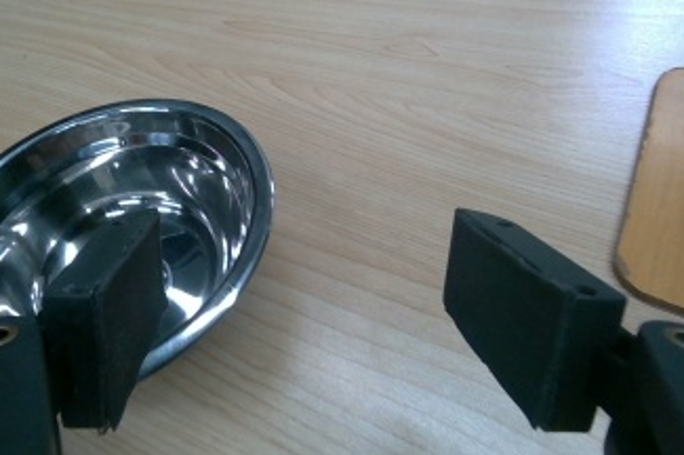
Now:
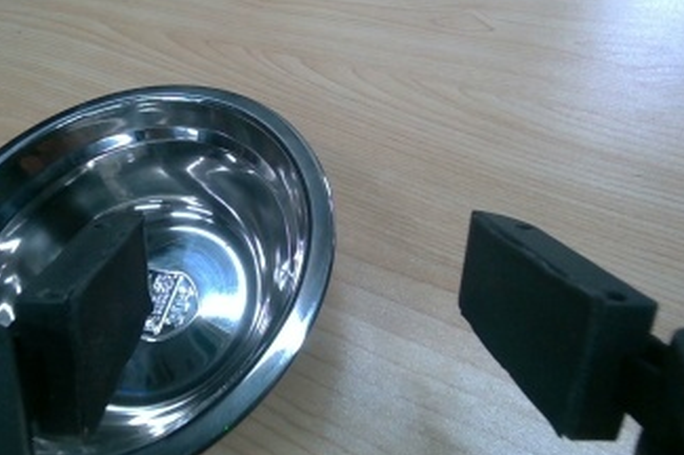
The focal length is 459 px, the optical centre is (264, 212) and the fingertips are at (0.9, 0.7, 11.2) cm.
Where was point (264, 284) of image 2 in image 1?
[221, 265]
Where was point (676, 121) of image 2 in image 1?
[579, 131]
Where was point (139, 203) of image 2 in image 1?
[122, 198]
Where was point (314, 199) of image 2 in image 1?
[259, 188]
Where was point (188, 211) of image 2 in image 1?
[162, 206]
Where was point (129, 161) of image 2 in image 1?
[116, 162]
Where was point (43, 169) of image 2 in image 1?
[42, 167]
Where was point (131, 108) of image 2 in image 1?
[119, 117]
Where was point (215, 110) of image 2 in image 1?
[189, 120]
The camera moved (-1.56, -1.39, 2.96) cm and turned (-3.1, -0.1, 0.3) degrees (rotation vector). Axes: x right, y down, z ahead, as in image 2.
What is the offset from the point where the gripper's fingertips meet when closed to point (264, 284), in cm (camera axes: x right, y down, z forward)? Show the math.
Match in image 1: (221, 265)
Lens distortion: small
Without the rotation = (221, 265) rotated by (3.1, 0.1, -0.3) degrees = (222, 240)
Disparity in y = 240 − 284 = -44 px
Pixels from centre = 240 − 212 = 28 px
Depth = (focal length × move down − pixels from centre × move ahead) / disparity = (459 × (-1.39) − 28 × 2.96) / (-44) = (-638.01 − 82.88) / (-44) = -720.89 / (-44) = 16.4 cm
Right of the camera = (x − centre x) × depth / focal length = (264 − 264) × 16.4 / 459 = 0.0 cm
Down from the camera = (y − centre y) × depth / focal length = (284 − 212) × 16.4 / 459 = 2.6 cm
Offset = (right, down, depth) − fingertips = (0.0, 2.6, 16.4) − (0.9, 0.7, 11.2) = (-0.9, 1.9, 5.2) cm
If I closed now, would that point be between the fingertips? no
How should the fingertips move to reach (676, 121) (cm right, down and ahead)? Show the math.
Match in image 1: (579, 131)
Lens distortion: small
Without the rotation = (579, 131) rotated by (3.1, 0.1, -0.3) degrees = (583, 103)
Disparity in x = 583 − 676 = -93 px
Pixels from centre = 583 − 264 = 319 px
Depth = (focal length × move right − pixels from centre × move ahead) / disparity = (459 × (-1.56) − 319 × 2.96) / (-93) = (-716.04 − 944.24) / (-93) = -1660.28 / (-93) = 17.9 cm
Right of the camera ≈ 16.3 cm
Down from the camera ≈ -3.6 cm
Offset = (right, down, depth) − fingertips = (16.3, -3.6, 17.9) − (0.9, 0.7, 11.2) = (15.4, -4.3, 6.7) cm
If I closed now, would that point be between the fingertips? no
